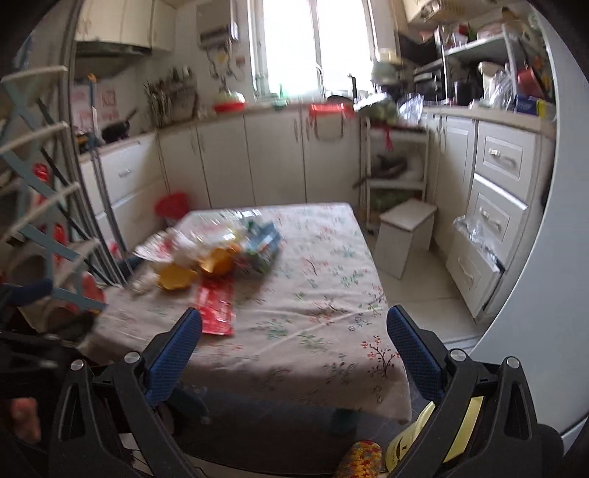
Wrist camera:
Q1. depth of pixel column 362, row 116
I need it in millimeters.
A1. 1058

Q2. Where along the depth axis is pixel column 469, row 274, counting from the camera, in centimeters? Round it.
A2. 66

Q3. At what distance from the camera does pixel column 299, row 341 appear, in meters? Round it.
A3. 0.27

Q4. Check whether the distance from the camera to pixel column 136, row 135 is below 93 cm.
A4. No

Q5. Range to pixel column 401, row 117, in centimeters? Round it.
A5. 97

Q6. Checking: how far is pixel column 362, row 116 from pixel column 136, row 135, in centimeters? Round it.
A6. 199

